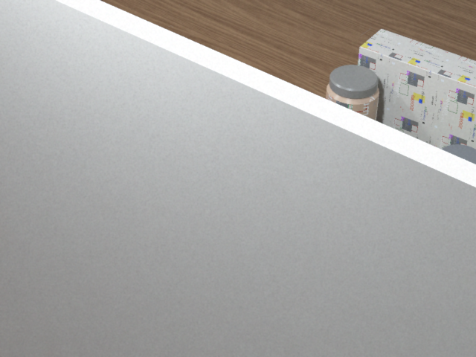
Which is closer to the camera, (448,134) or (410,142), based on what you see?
(410,142)

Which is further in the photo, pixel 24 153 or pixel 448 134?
pixel 448 134

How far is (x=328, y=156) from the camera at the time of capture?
88.4 cm

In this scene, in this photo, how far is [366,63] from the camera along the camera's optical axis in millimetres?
1781

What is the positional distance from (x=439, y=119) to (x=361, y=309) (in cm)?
86.0

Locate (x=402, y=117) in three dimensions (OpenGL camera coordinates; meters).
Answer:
(0.214, 0.079, -1.791)

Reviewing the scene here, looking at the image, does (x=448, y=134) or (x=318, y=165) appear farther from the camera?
(x=448, y=134)

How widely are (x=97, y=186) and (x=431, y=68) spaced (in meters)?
0.779

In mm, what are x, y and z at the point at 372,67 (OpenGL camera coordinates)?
(173, 143, -1778)

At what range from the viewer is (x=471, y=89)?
170.8cm

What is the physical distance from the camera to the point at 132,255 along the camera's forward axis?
1069mm

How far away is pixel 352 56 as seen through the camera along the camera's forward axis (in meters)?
2.044

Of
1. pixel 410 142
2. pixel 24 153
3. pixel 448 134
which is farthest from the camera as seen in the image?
pixel 448 134

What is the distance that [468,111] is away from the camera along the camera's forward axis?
172.7 cm

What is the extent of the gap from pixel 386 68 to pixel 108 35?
84.9 cm

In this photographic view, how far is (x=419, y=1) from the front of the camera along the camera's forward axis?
2.187 m

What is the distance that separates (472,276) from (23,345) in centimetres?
51.8

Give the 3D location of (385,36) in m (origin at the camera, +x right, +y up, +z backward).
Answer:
(0.192, 0.185, -1.797)

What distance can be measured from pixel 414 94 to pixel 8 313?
722mm

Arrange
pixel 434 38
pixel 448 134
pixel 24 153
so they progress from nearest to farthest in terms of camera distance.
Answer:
1. pixel 24 153
2. pixel 448 134
3. pixel 434 38

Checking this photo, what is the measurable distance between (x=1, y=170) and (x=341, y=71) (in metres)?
0.727

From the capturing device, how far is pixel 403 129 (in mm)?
1799

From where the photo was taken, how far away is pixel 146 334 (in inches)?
43.56
